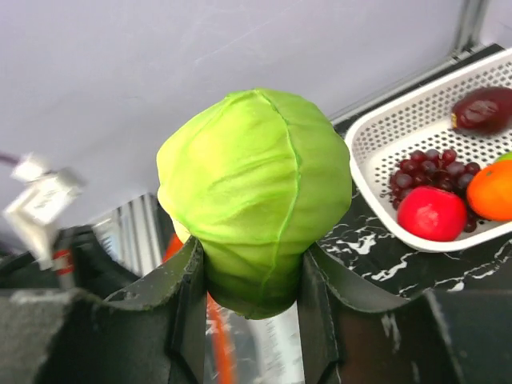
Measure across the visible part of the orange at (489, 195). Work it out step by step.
Real size ≈ 6.6 cm
Opposite edges: (489, 166), (489, 219)
Size in the image = 219 - 166 = 53 px
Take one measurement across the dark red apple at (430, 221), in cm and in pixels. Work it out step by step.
Real size ≈ 6.5 cm
Opposite edges: (425, 239), (440, 190)
Size in the image = √((440 - 425)² + (239 - 190)²) = 51 px
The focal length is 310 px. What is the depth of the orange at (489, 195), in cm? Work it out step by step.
Depth = focal length × real size / size in the image = 310 × 6.6 / 53 = 38.6 cm
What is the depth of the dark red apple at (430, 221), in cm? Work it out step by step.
Depth = focal length × real size / size in the image = 310 × 6.5 / 51 = 39.5 cm
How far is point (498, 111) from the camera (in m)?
0.448
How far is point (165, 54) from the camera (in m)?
0.464
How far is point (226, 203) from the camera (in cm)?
10.7
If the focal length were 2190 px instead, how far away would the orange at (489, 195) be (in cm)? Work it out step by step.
Depth = focal length × real size / size in the image = 2190 × 6.6 / 53 = 272.7 cm
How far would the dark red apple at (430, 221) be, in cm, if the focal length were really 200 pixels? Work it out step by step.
Depth = focal length × real size / size in the image = 200 × 6.5 / 51 = 25.5 cm
